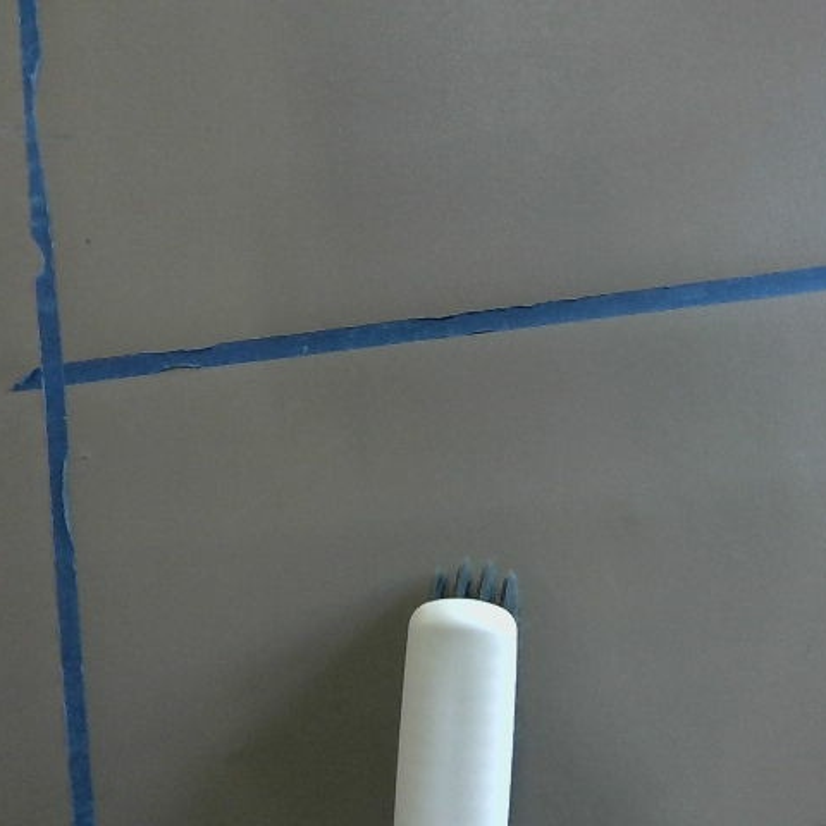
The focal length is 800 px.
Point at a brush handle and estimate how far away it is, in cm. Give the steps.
Position in the image: (462, 641)
Opposite edges: (403, 710), (513, 716)
Apparent size = √((513 - 403)² + (716 - 710)²) = 110 px
Actual size ≈ 4.0 cm
Distance from the camera = focal length × actual size / apparent size = 800 × 4.0 / 110 = 29.1 cm
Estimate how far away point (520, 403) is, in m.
0.338
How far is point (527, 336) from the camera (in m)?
0.340
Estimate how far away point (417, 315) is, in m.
0.343
